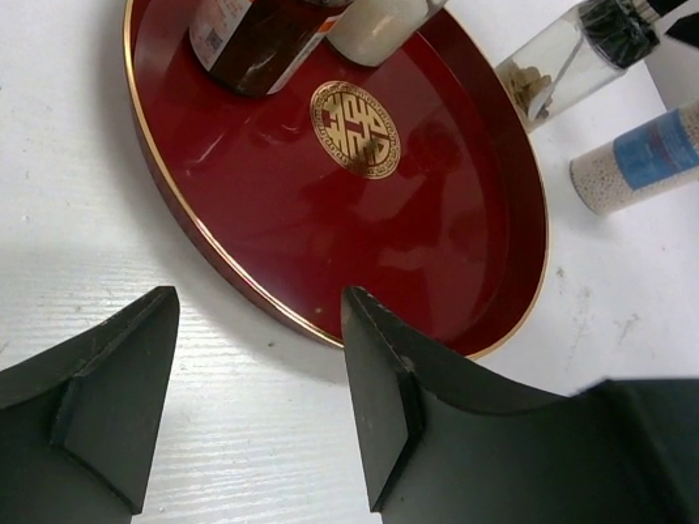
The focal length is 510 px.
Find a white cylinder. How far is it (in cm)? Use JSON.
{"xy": [639, 161], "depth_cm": 40.4}
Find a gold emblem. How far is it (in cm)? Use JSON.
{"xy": [354, 131], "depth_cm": 31.7}
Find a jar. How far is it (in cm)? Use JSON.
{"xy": [278, 5], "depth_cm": 22.3}
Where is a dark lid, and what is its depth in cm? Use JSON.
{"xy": [617, 28], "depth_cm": 34.8}
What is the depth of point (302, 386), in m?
0.236
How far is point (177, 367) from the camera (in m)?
0.210
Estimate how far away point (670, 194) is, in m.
0.560
